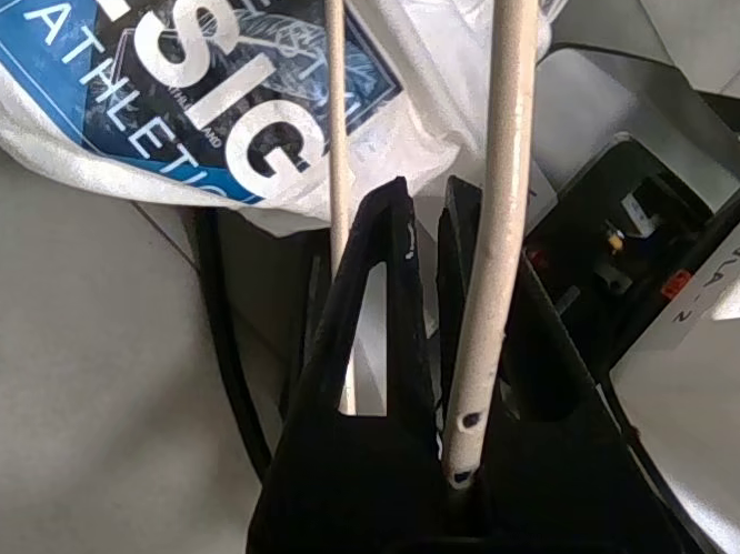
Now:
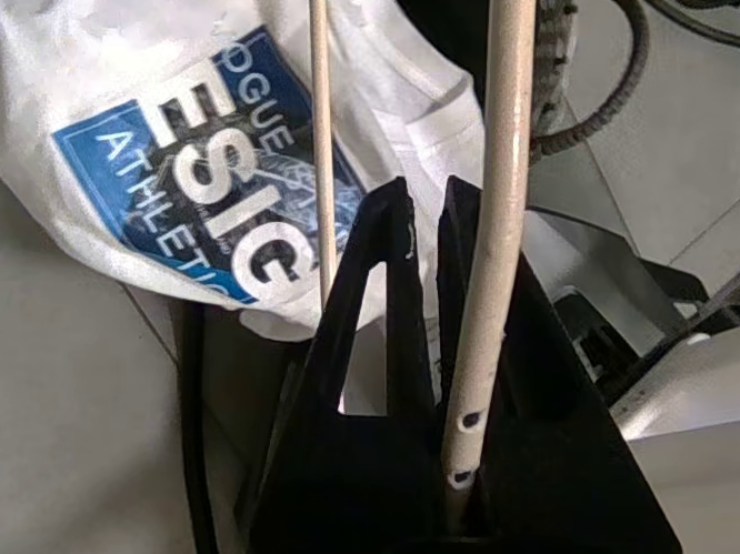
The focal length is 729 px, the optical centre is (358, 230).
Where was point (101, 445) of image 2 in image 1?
[131, 362]
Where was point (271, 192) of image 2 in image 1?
[263, 63]
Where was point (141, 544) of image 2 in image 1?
[190, 453]
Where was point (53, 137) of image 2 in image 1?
out of view
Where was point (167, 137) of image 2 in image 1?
[117, 5]
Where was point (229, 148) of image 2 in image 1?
[201, 12]
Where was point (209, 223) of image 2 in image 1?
[190, 111]
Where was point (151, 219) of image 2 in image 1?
[117, 114]
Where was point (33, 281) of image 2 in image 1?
[25, 199]
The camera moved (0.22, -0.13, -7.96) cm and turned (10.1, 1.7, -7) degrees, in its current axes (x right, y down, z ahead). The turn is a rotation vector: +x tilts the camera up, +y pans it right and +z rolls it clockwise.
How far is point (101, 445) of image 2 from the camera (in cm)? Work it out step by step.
In image 1: (131, 362)
Lens distortion: small
Without the rotation = (131, 362) rotated by (-10.1, -1.7, 7) degrees = (73, 470)
Shift in x = 73 - 101 = -28 px
Pixels from centre = 73 - 358 = -285 px
Depth = (focal length × move right - pixels from centre × move ahead) / shift = (729 × 0.22 - (-285) × (-7.96)) / (-28) = (160.38 - 2268.6) / (-28) = -2108.22 / (-28) = 75.3 cm
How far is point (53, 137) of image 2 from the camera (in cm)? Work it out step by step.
In image 1: out of view, so can't triangulate
Depth by eye ≈ 36.8 cm
